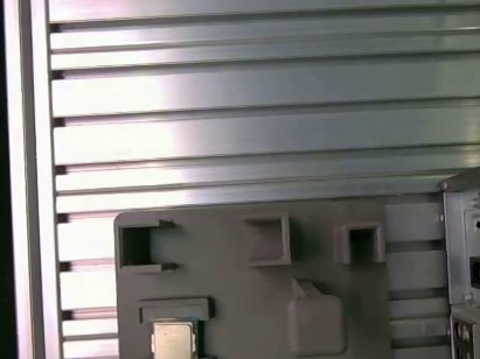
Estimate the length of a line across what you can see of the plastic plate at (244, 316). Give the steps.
True size: about 21.9 cm
Edge pixels: (119, 340), (389, 323)
Size in pixels = sqrt((389 - 119)^2 + (340 - 323)^2) = 271 px
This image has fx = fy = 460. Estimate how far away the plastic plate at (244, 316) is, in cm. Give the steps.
Depth = focal length * true size / size in pixels = 460 * 21.9 / 271 = 37.2 cm
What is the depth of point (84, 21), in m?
0.39
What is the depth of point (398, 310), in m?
0.38
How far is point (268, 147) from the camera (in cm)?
38.5
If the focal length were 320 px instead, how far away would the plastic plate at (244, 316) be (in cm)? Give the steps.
Depth = focal length * true size / size in pixels = 320 * 21.9 / 271 = 25.9 cm
